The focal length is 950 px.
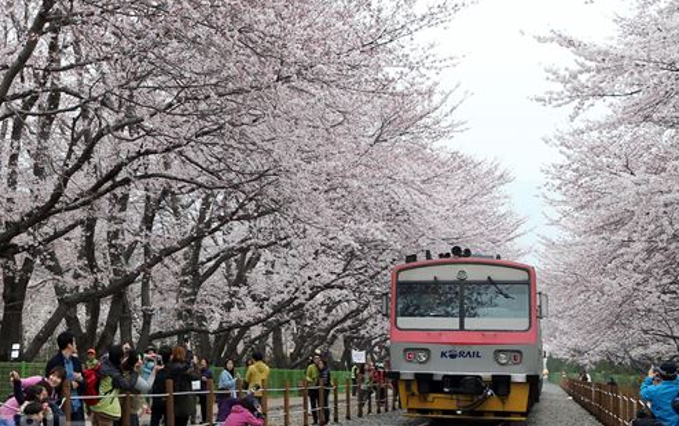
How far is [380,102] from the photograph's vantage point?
2021 centimetres

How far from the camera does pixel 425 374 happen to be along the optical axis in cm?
1653

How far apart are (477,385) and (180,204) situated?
8.66 metres

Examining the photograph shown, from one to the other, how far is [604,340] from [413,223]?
16.9m

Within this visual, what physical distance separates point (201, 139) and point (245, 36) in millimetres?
3840

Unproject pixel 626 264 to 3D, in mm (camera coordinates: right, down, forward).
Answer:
(5820, 1047, 19199)

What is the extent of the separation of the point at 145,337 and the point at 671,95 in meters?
14.2

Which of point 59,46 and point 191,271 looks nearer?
point 59,46

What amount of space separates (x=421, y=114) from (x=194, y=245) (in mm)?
6247

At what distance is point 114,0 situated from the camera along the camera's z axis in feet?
32.8

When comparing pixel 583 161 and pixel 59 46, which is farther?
pixel 583 161

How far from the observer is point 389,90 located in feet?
52.3

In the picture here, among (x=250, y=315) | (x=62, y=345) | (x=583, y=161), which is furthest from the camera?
(x=250, y=315)

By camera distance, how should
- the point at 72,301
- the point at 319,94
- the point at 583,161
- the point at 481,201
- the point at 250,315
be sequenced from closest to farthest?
the point at 319,94
the point at 72,301
the point at 583,161
the point at 250,315
the point at 481,201

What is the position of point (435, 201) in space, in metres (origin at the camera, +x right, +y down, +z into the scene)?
(2.57, -0.31, 25.51)

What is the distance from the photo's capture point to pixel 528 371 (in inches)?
638

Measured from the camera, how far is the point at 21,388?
308 inches

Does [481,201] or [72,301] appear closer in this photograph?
[72,301]

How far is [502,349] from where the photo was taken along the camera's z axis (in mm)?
16342

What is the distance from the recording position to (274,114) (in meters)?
12.2

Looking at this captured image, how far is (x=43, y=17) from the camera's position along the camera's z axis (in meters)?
9.80

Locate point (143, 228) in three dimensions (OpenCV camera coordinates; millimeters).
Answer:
(-3928, 317, 19087)

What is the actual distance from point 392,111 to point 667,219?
809 centimetres
